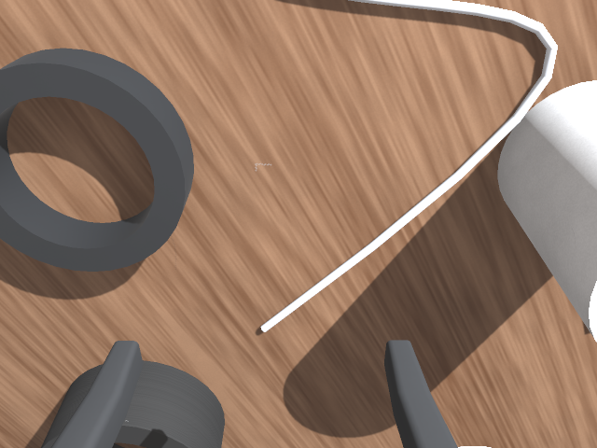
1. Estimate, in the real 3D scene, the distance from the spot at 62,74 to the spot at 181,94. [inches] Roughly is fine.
2
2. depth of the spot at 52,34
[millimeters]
235
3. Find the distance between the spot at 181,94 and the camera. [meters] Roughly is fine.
0.25
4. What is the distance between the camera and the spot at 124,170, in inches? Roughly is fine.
11
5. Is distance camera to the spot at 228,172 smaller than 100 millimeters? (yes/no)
no
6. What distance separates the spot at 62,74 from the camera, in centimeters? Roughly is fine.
22
